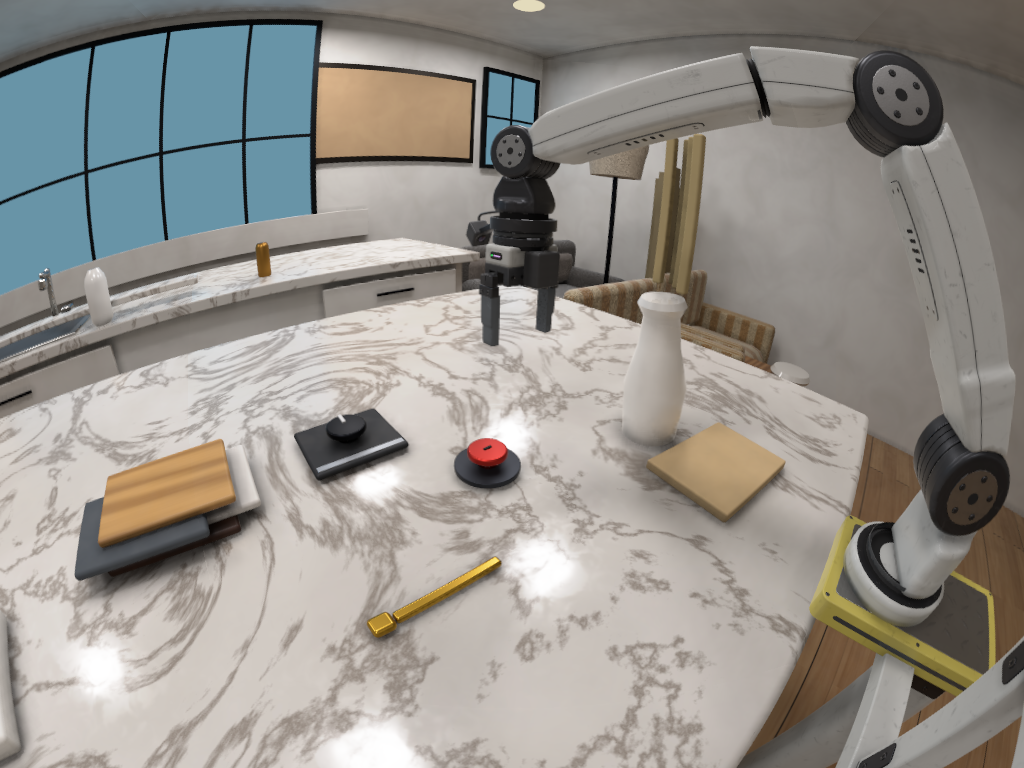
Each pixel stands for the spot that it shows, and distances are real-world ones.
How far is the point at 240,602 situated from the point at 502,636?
11.66 inches

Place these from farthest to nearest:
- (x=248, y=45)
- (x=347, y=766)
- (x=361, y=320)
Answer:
(x=248, y=45)
(x=361, y=320)
(x=347, y=766)

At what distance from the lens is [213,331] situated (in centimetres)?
154.0

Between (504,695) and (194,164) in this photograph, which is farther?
(194,164)

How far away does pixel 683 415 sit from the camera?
77.5 centimetres

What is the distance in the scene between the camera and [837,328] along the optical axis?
245.5 cm

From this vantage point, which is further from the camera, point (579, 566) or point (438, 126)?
point (438, 126)

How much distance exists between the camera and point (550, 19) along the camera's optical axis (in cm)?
260.4

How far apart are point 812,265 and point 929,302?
123.19 inches

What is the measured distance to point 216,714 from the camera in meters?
0.225

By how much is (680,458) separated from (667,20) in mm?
3650

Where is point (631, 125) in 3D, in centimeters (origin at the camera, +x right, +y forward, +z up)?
(9.6, 27.7, 20.7)

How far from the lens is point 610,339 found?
1.149 metres

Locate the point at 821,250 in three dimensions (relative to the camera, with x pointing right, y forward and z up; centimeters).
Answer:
(233.5, 239.2, 100.7)

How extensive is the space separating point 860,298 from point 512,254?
3220 mm

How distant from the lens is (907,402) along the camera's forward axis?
209.1cm

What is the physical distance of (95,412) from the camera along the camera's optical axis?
63.6 centimetres

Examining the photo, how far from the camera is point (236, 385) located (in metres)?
0.803

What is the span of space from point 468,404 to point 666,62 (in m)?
3.832

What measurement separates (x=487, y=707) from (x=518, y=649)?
0.071m

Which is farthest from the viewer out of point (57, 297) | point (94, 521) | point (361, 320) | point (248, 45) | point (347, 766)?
point (248, 45)

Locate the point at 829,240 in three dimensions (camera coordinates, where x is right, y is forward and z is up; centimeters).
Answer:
(237.2, 231.7, 107.2)

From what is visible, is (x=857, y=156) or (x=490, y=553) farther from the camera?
(x=857, y=156)
